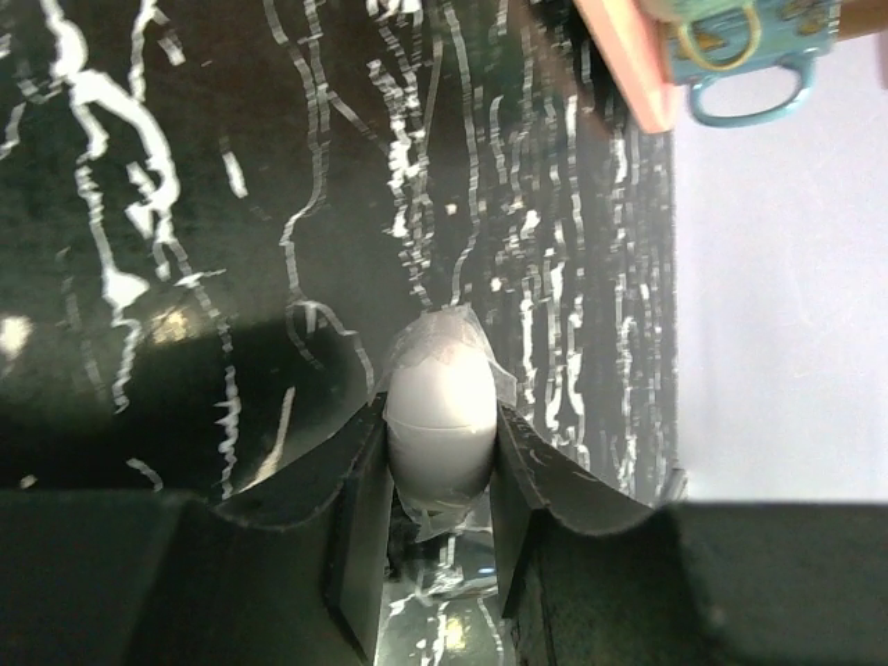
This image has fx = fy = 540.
[request] Estimate the distance between the camera and the white pill-shaped charging case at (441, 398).
A. 3.2 cm B. 11.0 cm C. 5.9 cm
[reply] B.
